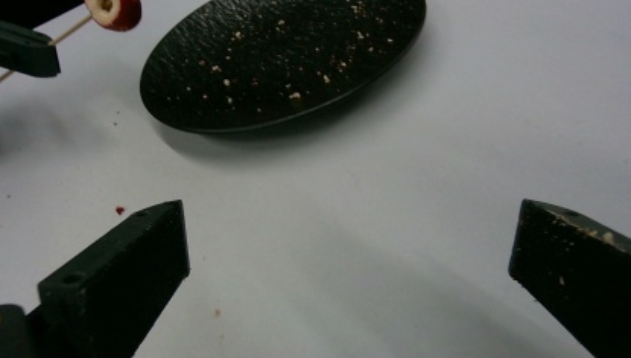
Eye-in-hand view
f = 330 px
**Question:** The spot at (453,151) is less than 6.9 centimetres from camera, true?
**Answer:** no

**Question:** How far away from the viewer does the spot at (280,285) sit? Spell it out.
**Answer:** fourteen centimetres

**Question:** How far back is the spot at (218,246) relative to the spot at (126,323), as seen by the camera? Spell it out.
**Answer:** ten centimetres

